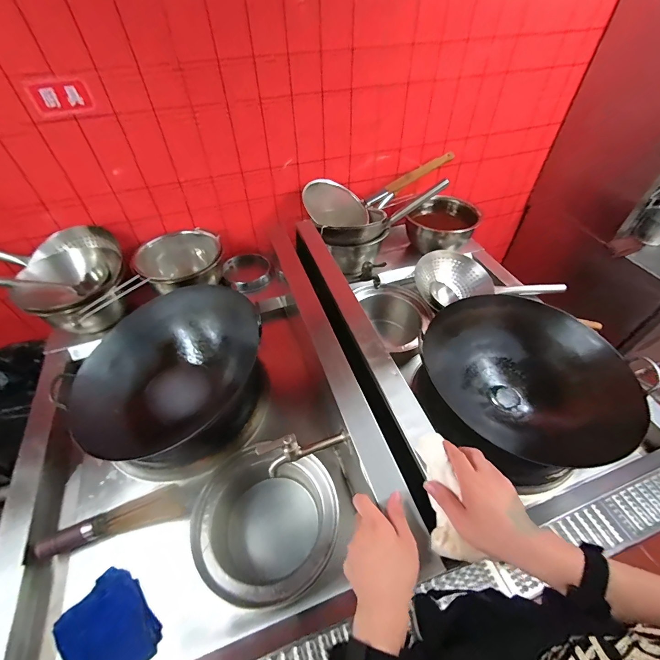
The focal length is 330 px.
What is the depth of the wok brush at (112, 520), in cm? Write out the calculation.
Opposite edges: (33, 547), (192, 498)
Actual span across the view ~ 37.5 cm
Span in pixels = sqrt((192 - 33)**2 + (547 - 498)**2) = 166 px
Depth = focal length * actual span / span in pixels = 330 * 37.5 / 166 = 74.5 cm
